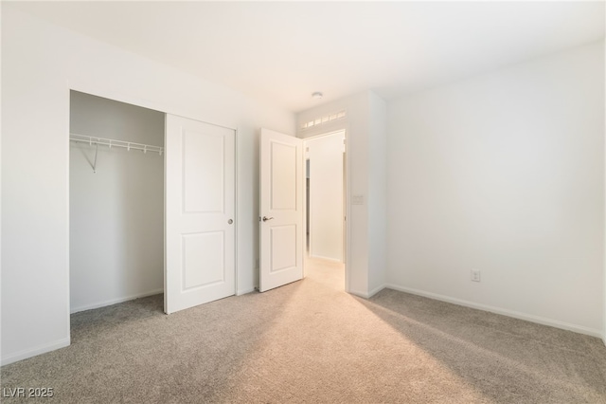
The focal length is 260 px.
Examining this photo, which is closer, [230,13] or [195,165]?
[230,13]

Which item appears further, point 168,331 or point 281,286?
point 281,286

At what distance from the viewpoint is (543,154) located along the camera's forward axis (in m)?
2.39

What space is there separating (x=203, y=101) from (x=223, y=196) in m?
1.09

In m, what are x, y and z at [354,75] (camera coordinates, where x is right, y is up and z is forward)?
(0.55, 1.35, 2.73)

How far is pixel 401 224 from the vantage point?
333cm

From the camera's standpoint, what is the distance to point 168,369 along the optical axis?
1.74 m

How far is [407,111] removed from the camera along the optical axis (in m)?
3.26

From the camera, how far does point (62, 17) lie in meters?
1.91

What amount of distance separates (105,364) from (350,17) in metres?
3.02

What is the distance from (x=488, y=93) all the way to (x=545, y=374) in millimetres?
2486

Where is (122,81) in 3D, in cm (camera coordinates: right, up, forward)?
(-161, 108, 229)

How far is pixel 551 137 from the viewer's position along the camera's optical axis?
2346 mm

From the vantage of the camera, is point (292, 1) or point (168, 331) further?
point (168, 331)

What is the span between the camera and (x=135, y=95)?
7.77 feet

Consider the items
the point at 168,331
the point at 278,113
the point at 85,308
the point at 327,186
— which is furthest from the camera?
the point at 327,186

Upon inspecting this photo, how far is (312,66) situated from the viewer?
2.56 m

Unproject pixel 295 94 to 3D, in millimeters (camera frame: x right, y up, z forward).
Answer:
(-89, 1347, 3217)

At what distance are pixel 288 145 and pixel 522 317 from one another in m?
3.17

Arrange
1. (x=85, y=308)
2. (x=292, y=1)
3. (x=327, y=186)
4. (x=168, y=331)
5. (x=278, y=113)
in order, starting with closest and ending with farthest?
(x=292, y=1) < (x=168, y=331) < (x=85, y=308) < (x=278, y=113) < (x=327, y=186)

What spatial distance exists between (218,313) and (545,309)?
123 inches

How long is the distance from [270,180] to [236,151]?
1.81 ft

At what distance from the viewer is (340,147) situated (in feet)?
16.2
